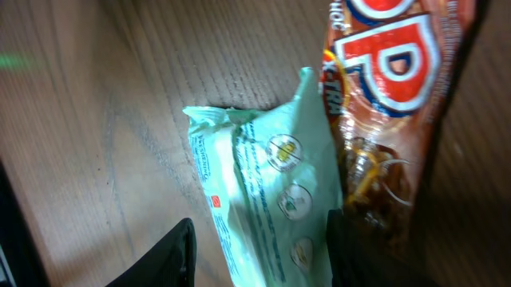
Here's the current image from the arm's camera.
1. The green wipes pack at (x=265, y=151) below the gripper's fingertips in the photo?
No
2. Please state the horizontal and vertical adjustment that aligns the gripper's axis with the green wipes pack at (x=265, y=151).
Right 0.4cm / up 3.1cm
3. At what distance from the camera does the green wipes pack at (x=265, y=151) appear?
8.9cm
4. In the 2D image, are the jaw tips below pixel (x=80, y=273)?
No
